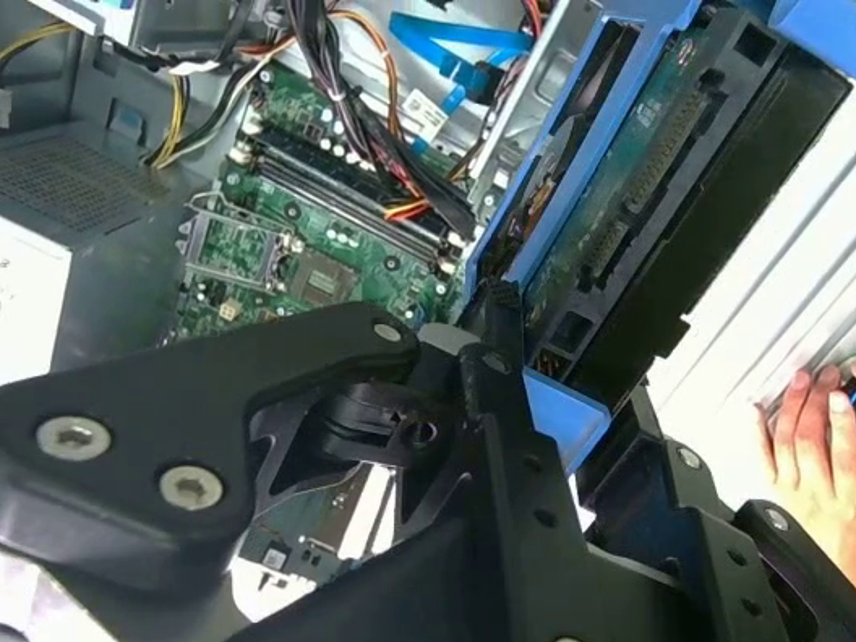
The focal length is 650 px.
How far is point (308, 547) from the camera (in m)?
0.435
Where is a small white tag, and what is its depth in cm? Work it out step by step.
Pixel: (417, 106)
Opposite edges: (404, 101), (438, 129)
Apparent size = √((438 - 404)² + (129 - 101)²) = 44 px
True size ≈ 2.4 cm
Distance = focal length · true size / apparent size = 650 · 2.4 / 44 = 35.5 cm
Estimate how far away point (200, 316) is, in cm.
48.2
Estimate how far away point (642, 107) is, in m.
0.116
